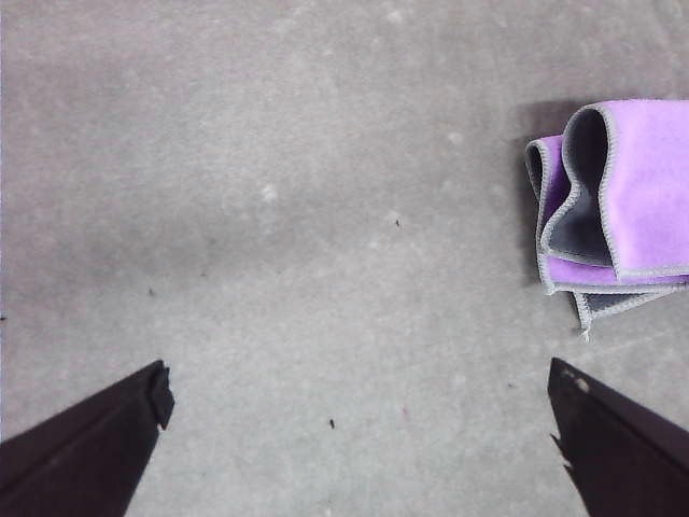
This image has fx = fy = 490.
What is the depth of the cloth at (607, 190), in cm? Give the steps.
True size ≈ 13.1 cm
Opposite edges: (607, 101), (607, 313)
Apparent size = 313 - 101 = 212 px
Depth = focal length × true size / apparent size = 490 × 13.1 / 212 = 30.3 cm
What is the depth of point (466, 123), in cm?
32.5
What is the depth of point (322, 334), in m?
0.287
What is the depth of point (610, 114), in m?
0.282
